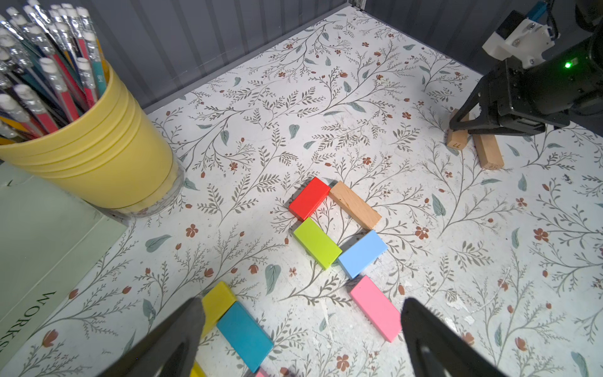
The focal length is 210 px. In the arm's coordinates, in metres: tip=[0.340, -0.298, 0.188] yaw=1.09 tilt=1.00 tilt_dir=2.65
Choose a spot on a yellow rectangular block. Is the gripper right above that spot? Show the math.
Yellow rectangular block: pixel (218, 300)
Where the gripper would land: (298, 314)
Gap right in the picture ~ -0.091 m
Gap up in the picture ~ 0.014 m
Picture right, in the arm's axes = (cos(yaw), sin(yaw)) = (cos(1.09), sin(1.09)) = (0.462, 0.887)
Picture up, in the arm's axes = (-sin(yaw), cos(yaw)) = (-0.887, 0.462)
Move = gap right * picture right + gap up * picture up = -0.091 * (0.462, 0.887) + 0.014 * (-0.887, 0.462) = (-0.054, -0.074) m
New position = tip + move = (0.340, -0.298) + (-0.054, -0.074) = (0.286, -0.372) m
Distance to move = sqrt((-0.054)**2 + (-0.074)**2) = 0.092 m
Lined up (within 0.02 m)? 0.092 >= 0.02, so no
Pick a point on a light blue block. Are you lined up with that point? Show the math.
Light blue block: pixel (369, 248)
Where the gripper would land: (298, 314)
Gap right in the picture ~ 0.089 m
Gap up in the picture ~ 0.069 m
Picture right, in the arm's axes = (cos(yaw), sin(yaw)) = (cos(1.09), sin(1.09)) = (0.462, 0.887)
Picture up, in the arm's axes = (-sin(yaw), cos(yaw)) = (-0.887, 0.462)
Move = gap right * picture right + gap up * picture up = 0.089 * (0.462, 0.887) + 0.069 * (-0.887, 0.462) = (-0.020, 0.111) m
New position = tip + move = (0.340, -0.298) + (-0.020, 0.111) = (0.320, -0.187) m
Distance to move = sqrt((-0.020)**2 + 0.111**2) = 0.113 m
Lined up (within 0.02 m)? 0.113 >= 0.02, so no
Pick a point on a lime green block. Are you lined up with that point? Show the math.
Lime green block: pixel (323, 249)
Where the gripper would land: (298, 314)
Gap right in the picture ~ 0.031 m
Gap up in the picture ~ 0.067 m
Picture right, in the arm's axes = (cos(yaw), sin(yaw)) = (cos(1.09), sin(1.09)) = (0.462, 0.887)
Picture up, in the arm's axes = (-sin(yaw), cos(yaw)) = (-0.887, 0.462)
Move = gap right * picture right + gap up * picture up = 0.031 * (0.462, 0.887) + 0.067 * (-0.887, 0.462) = (-0.045, 0.058) m
New position = tip + move = (0.340, -0.298) + (-0.045, 0.058) = (0.295, -0.240) m
Distance to move = sqrt((-0.045)**2 + 0.058**2) = 0.073 m
Lined up (within 0.02 m)? 0.073 >= 0.02, so no
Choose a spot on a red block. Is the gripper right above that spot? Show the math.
Red block: pixel (315, 193)
Where the gripper would land: (298, 314)
Gap right in the picture ~ 0.023 m
Gap up in the picture ~ 0.140 m
Picture right, in the arm's axes = (cos(yaw), sin(yaw)) = (cos(1.09), sin(1.09)) = (0.462, 0.887)
Picture up, in the arm's axes = (-sin(yaw), cos(yaw)) = (-0.887, 0.462)
Move = gap right * picture right + gap up * picture up = 0.023 * (0.462, 0.887) + 0.140 * (-0.887, 0.462) = (-0.114, 0.085) m
New position = tip + move = (0.340, -0.298) + (-0.114, 0.085) = (0.226, -0.213) m
Distance to move = sqrt((-0.114)**2 + 0.085**2) = 0.142 m
Lined up (within 0.02 m)? 0.142 >= 0.02, so no
